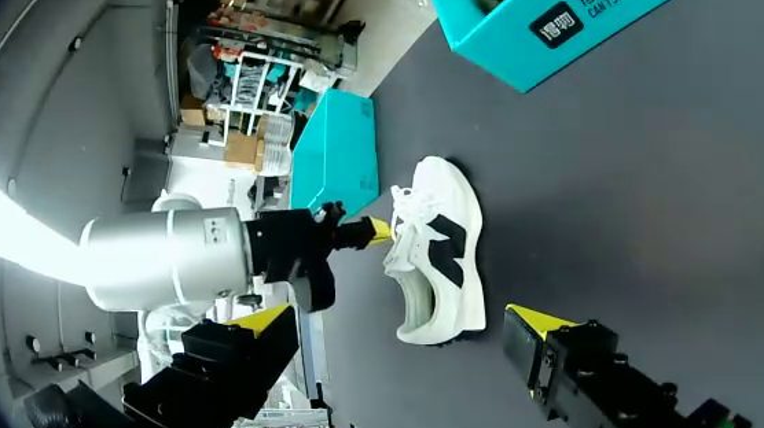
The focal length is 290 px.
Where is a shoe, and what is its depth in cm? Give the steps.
Location: (439, 217)
Endpoints: (390, 252), (476, 248)
Apparent size = √((476 - 390)² + (252 - 248)²) = 86 px
True size ≈ 12.6 cm
Distance = focal length · true size / apparent size = 290 · 12.6 / 86 = 42.5 cm
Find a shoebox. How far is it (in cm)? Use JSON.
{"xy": [511, 48], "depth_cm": 28.4}
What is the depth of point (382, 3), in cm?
285.7
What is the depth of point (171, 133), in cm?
389.8
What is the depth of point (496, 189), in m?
0.397
